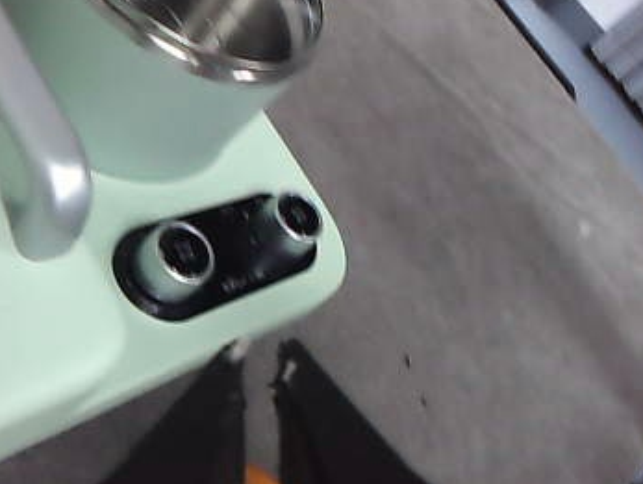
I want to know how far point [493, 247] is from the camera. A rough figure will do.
27 inches.
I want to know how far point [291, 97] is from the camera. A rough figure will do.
25 inches.
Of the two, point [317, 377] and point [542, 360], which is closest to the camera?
Point [317, 377].
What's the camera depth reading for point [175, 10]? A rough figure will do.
15 inches.
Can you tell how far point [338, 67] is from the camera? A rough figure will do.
28 inches.
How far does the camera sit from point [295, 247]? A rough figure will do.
17 inches.
